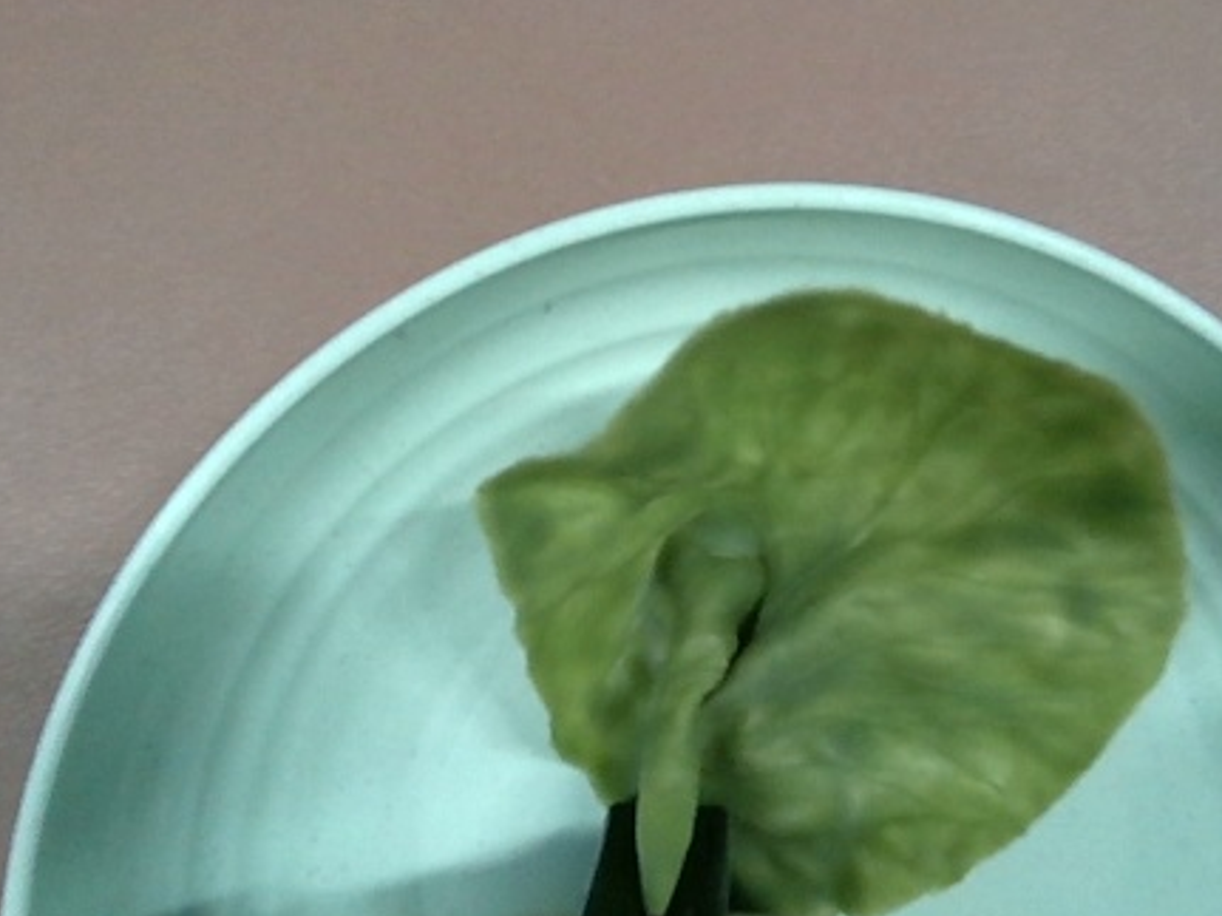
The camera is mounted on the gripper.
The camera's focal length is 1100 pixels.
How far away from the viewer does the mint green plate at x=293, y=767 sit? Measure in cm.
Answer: Roughly 15.0 centimetres from the viewpoint.
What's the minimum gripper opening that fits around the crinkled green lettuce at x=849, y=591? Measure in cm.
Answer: 9.5 centimetres or so.
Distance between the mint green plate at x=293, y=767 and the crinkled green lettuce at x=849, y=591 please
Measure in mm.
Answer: My estimate is 80 millimetres.
